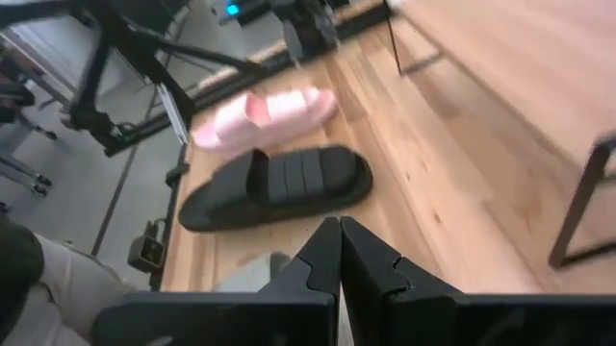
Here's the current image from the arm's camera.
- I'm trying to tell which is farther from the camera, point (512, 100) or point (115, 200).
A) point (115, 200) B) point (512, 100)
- A)
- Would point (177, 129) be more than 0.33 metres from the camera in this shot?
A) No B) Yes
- B)
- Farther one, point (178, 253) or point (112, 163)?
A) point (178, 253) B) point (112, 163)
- B)
